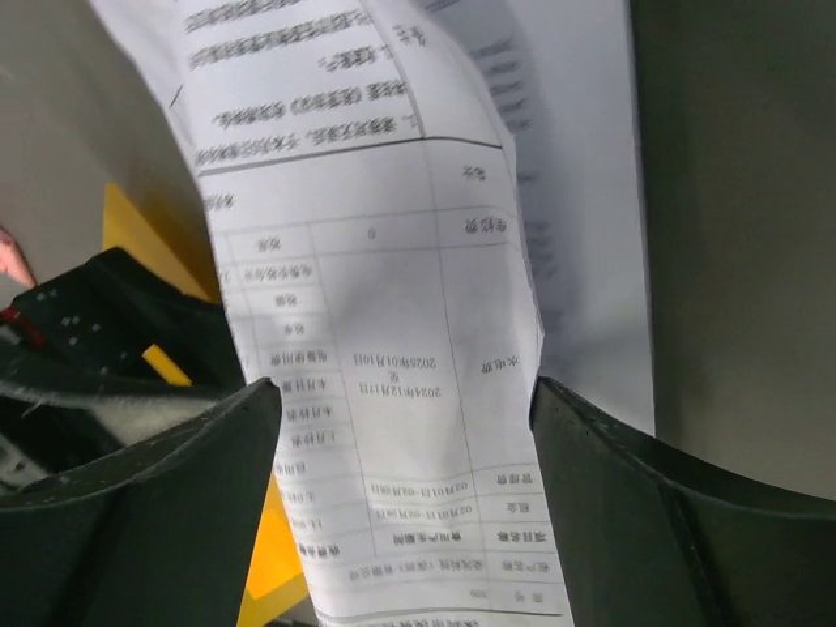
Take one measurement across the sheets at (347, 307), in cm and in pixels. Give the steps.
Physical size ≈ 9.4 cm
Opposite edges: (236, 348), (525, 242)
Apparent size = √((525 - 236)² + (348 - 242)²) = 308 px
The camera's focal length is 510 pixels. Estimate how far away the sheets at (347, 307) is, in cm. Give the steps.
Depth = focal length × physical size / apparent size = 510 × 9.4 / 308 = 15.6 cm
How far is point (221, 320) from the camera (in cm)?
24.6
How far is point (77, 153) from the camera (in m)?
0.31
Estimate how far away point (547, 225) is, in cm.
14.1
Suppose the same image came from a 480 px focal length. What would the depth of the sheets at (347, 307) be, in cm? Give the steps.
Depth = focal length × physical size / apparent size = 480 × 9.4 / 308 = 14.6 cm
